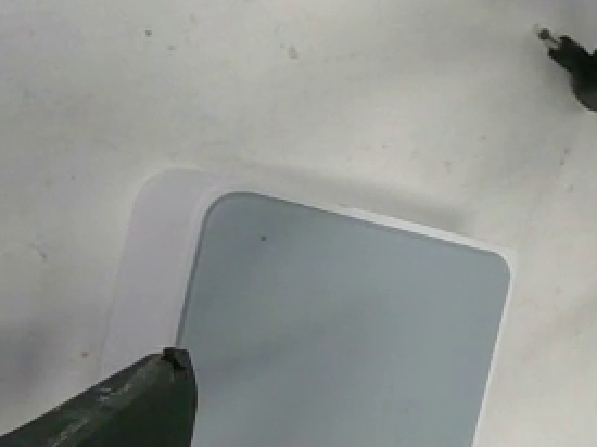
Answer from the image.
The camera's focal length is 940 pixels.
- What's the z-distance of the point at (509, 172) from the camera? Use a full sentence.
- The point at (509, 172) lies at roughly 27.4 centimeters from the camera.
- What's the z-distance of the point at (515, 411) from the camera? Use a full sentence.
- The point at (515, 411) lies at roughly 29.4 centimeters from the camera.
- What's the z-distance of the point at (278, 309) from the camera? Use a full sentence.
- The point at (278, 309) lies at roughly 19.9 centimeters from the camera.
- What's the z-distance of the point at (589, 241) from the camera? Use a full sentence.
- The point at (589, 241) lies at roughly 30.5 centimeters from the camera.
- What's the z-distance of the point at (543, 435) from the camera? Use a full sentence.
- The point at (543, 435) lies at roughly 30.7 centimeters from the camera.
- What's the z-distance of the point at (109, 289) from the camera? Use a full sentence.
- The point at (109, 289) lies at roughly 20.0 centimeters from the camera.
